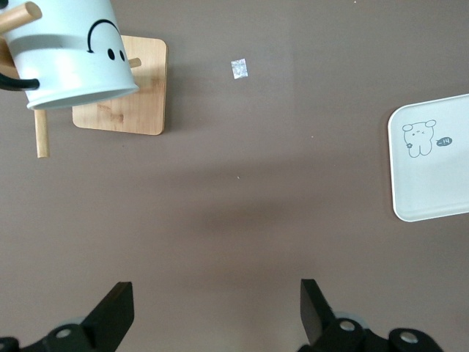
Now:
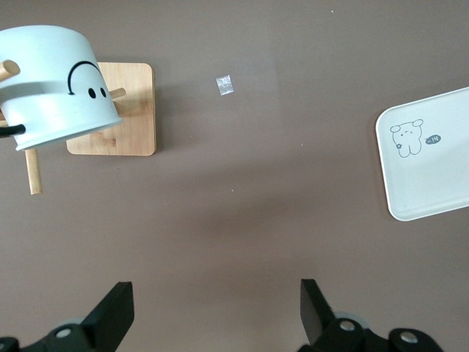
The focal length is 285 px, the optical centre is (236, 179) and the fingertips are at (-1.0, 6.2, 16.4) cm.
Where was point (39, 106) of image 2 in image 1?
[56, 61]
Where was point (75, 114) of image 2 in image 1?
[92, 74]
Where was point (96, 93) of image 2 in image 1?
[115, 55]
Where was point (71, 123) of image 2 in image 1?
[87, 82]
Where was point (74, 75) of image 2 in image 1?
[94, 32]
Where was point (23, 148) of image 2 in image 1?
[34, 106]
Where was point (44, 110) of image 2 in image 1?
[60, 65]
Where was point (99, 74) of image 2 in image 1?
[119, 36]
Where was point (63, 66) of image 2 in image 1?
[84, 21]
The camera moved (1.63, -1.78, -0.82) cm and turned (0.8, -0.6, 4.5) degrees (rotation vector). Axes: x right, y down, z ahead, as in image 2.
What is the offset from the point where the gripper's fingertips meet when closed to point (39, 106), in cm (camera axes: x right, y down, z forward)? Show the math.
Same point in image 1: (56, 61)
Lens distortion: small
Corrected for the turn = (56, 61) rotated by (-0.8, 0.6, -4.5) degrees = (53, 81)
Disparity in y = 81 − 106 = -25 px
Pixels from centre = 81 − 179 = -98 px
Depth = (focal length × move down − pixels from centre × move ahead) / disparity = (285 × (-1.78) − (-98) × (-0.82)) / (-25) = (-507.3 − 80.36) / (-25) = -587.66 / (-25) = 23.5 cm
Right of the camera ≈ -16.4 cm
Down from the camera ≈ -6.1 cm
From the fingertips = (right, down, depth) − fingertips = (-16.4, -6.1, 23.5) − (-1.0, 6.2, 16.4) = (-15.4, -12.3, 7.1) cm
Between the fingers? no
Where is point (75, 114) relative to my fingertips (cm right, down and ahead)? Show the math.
Same point in image 1: (92, 74)
Lens distortion: small
Corrected for the turn = (92, 74) rotated by (-0.8, 0.6, -4.5) degrees = (89, 90)
Disparity in y = 90 − 114 = -24 px
Pixels from centre = 90 − 179 = -89 px
Depth = (focal length × move down − pixels from centre × move ahead) / disparity = (285 × (-1.78) − (-89) × (-0.82)) / (-24) = (-507.3 − 72.98) / (-24) = -580.28 / (-24) = 24.2 cm
Right of the camera ≈ -13.9 cm
Down from the camera ≈ -5.5 cm
From the fingertips = (right, down, depth) − fingertips = (-13.9, -5.5, 24.2) − (-1.0, 6.2, 16.4) = (-12.9, -11.7, 7.8) cm
Between the fingers? no
